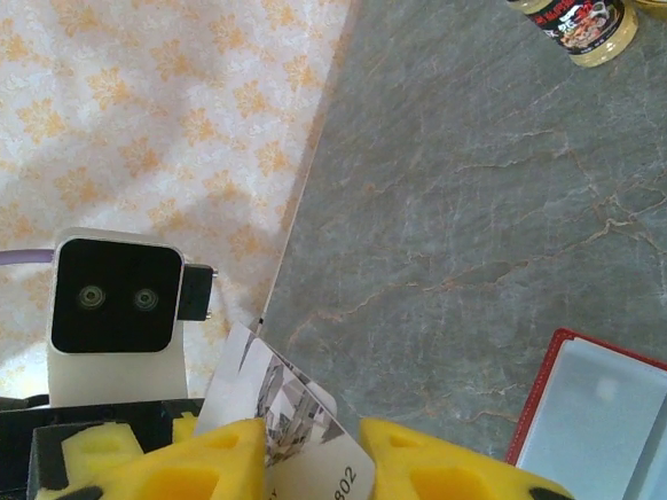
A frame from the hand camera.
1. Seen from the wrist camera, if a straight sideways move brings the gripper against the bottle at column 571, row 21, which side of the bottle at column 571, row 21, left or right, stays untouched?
Right
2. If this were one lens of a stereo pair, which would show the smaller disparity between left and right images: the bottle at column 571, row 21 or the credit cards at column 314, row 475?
The bottle
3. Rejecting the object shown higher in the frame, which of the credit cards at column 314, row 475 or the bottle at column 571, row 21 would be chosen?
The credit cards
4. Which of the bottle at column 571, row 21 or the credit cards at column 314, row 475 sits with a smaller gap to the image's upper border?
The bottle
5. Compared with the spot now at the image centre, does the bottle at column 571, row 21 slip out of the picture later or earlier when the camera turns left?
Earlier
